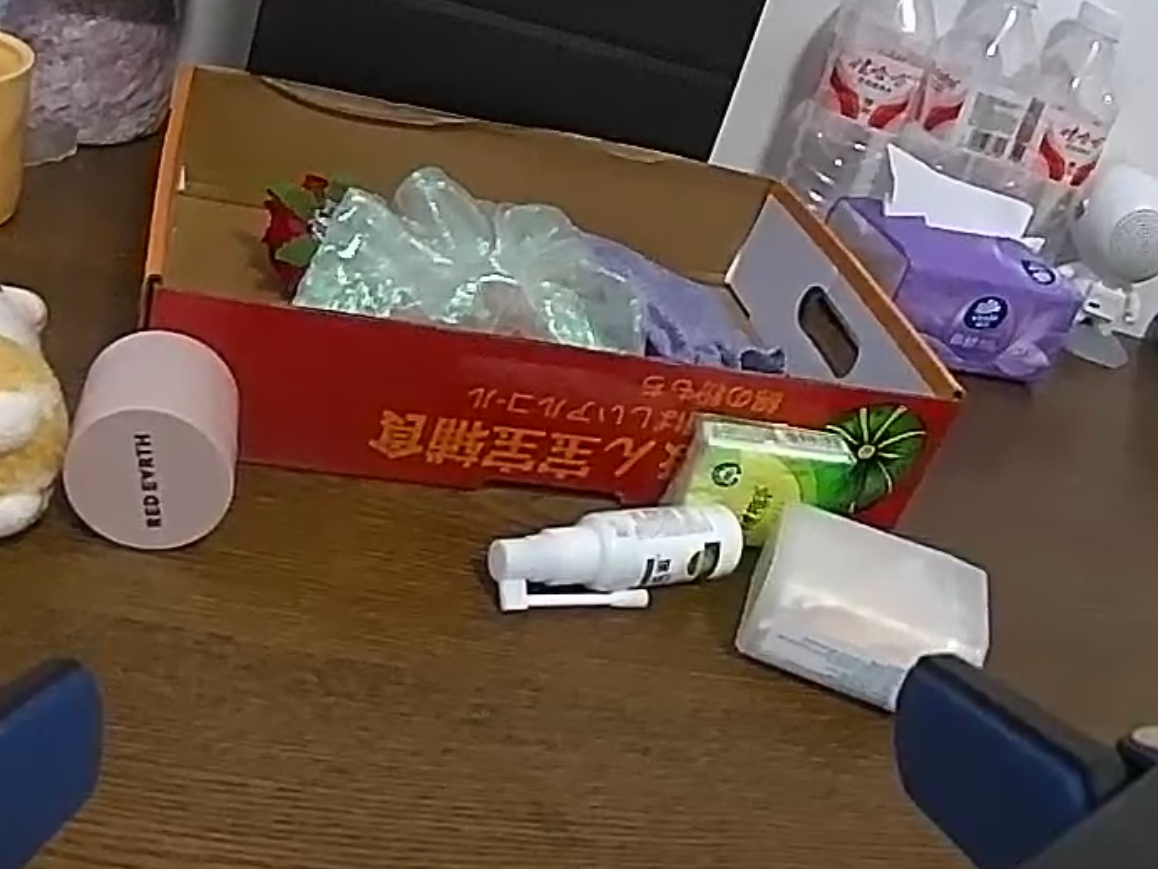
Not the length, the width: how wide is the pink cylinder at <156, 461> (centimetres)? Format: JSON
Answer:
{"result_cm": 5.4}
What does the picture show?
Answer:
A wooden table holds an open red box with a wrapped item and red flower inside, a pink cylinder, a white spray bottle, small packages, tissues and clear bottles, with blue gripper fingers at the edges.
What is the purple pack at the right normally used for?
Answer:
Wiping hands, faces or spills
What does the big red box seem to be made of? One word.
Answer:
Cardboard
